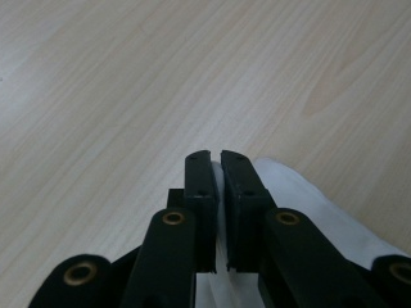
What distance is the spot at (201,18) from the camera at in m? The camera is separated from the spot at (201,18) by 0.246 m.
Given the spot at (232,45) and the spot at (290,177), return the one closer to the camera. Between the spot at (232,45) and the spot at (290,177), the one that comes first in depth is the spot at (290,177).
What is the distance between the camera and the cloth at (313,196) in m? The image puts the cloth at (313,196) at a depth of 0.189 m.
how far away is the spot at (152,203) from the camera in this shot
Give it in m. The spot at (152,203) lies at roughly 0.195 m from the camera.
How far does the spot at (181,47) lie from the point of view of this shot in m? The scene depth at the spot at (181,47) is 0.237 m.
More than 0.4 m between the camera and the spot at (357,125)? No
